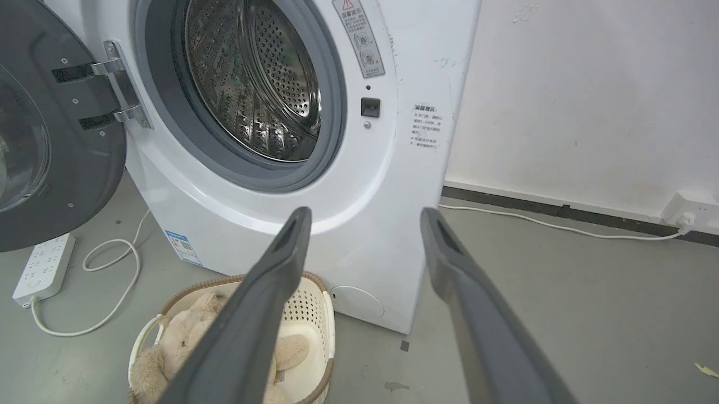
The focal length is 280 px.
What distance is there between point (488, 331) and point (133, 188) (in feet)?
4.344

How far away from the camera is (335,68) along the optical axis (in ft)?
1.010

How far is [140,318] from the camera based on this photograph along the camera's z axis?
617 millimetres

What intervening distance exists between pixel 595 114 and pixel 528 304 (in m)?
0.503

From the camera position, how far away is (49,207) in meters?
0.445

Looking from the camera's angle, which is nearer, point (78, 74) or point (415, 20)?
point (415, 20)

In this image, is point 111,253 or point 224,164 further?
point 111,253

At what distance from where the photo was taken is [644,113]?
24.83 inches

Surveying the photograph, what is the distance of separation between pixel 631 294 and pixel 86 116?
1.164m

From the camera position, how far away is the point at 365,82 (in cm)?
30.6

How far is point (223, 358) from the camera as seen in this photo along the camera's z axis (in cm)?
5.5

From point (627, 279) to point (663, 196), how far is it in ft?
0.885

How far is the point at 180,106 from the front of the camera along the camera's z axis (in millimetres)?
463

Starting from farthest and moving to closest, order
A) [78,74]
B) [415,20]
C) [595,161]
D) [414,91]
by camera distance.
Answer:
[595,161]
[78,74]
[414,91]
[415,20]

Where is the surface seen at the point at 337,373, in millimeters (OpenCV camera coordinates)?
(-36, 340, 526)

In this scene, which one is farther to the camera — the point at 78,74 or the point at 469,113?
the point at 469,113

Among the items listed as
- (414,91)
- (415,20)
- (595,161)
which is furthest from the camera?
(595,161)

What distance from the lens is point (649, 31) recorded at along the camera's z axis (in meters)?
0.544

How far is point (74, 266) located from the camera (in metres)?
0.746

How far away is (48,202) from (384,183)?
1.842ft

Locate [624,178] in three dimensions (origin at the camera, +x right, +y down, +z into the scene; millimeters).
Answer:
(738, -55, 726)

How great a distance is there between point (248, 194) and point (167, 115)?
18.0 cm

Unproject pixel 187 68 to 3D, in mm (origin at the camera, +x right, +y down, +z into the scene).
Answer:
(-295, -229, 476)
